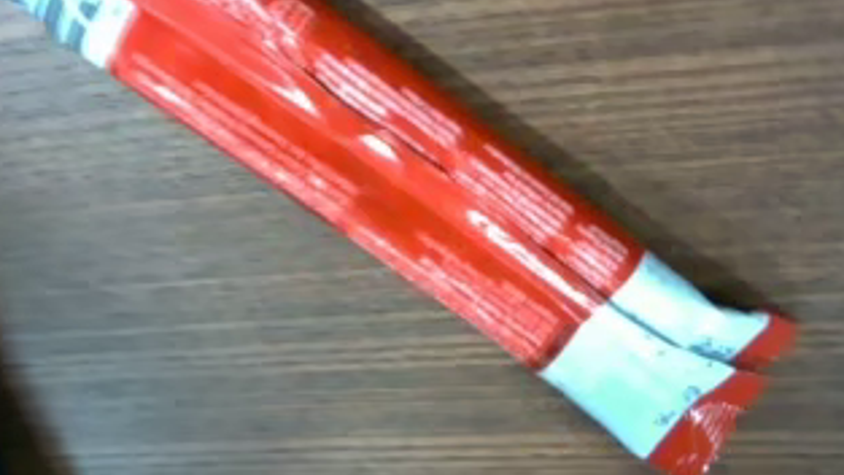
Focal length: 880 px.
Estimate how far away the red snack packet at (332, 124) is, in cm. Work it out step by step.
Actual span ~ 2.6 cm
Endpoints: (286, 190), (385, 52)
Span in pixels = sqrt((385 - 286)**2 + (190 - 52)**2) = 170 px
Depth = focal length * actual span / span in pixels = 880 * 2.6 / 170 = 13.5 cm
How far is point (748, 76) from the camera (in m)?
0.130
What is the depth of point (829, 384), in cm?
14.5
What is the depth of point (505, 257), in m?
0.134
